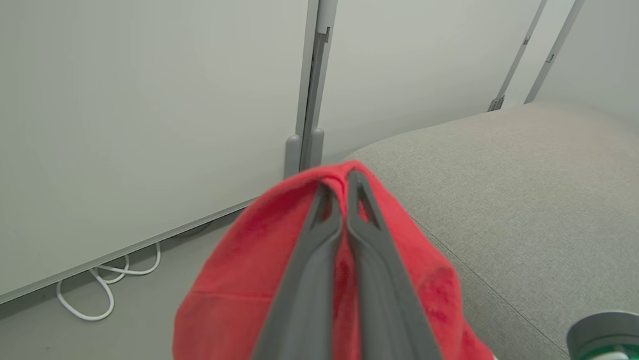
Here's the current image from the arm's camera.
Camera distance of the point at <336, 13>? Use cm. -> 65.8 cm.
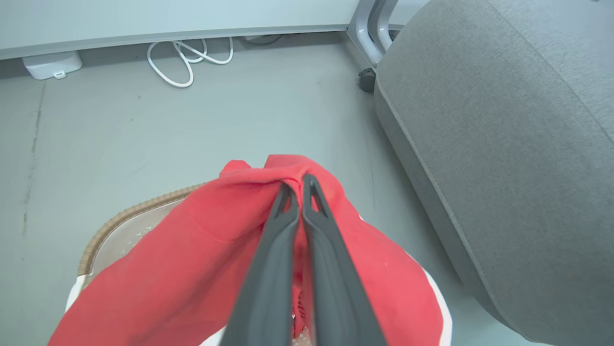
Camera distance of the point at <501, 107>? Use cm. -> 29.8 cm.
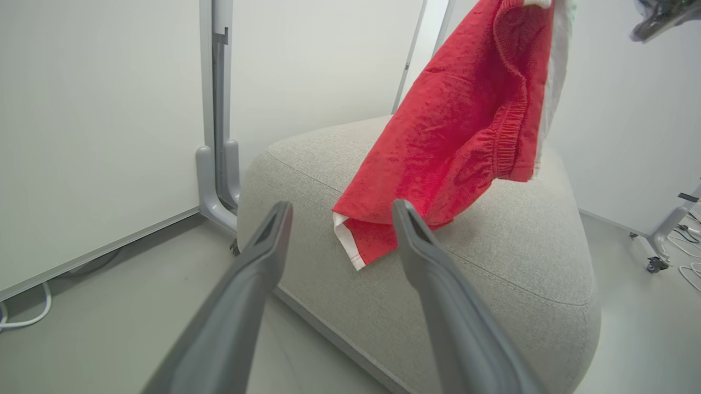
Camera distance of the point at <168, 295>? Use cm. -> 54.2 cm.
